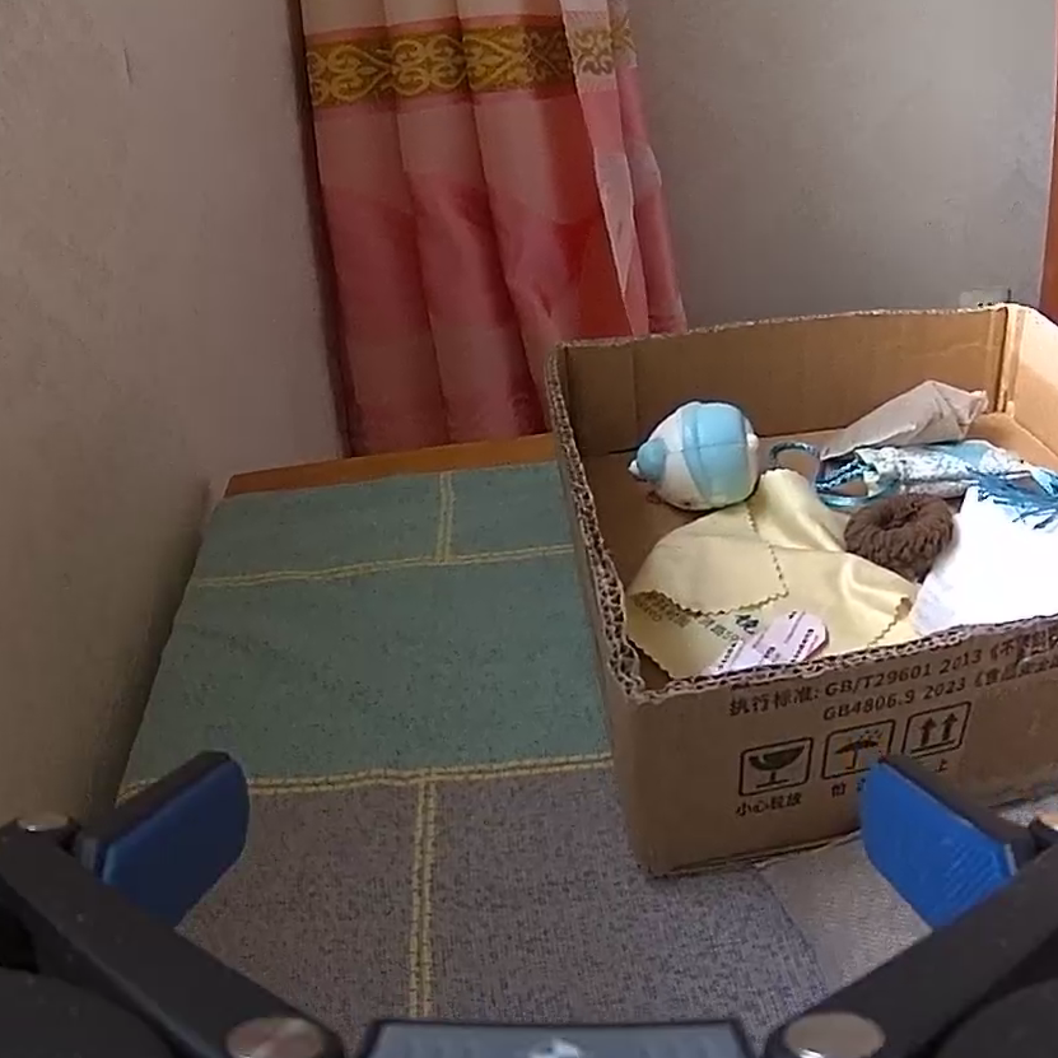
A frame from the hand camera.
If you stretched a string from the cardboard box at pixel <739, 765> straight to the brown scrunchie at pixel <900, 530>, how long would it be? 141 mm
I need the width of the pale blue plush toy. 47 mm
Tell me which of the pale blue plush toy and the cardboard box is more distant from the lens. The pale blue plush toy
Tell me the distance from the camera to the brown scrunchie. 341 mm
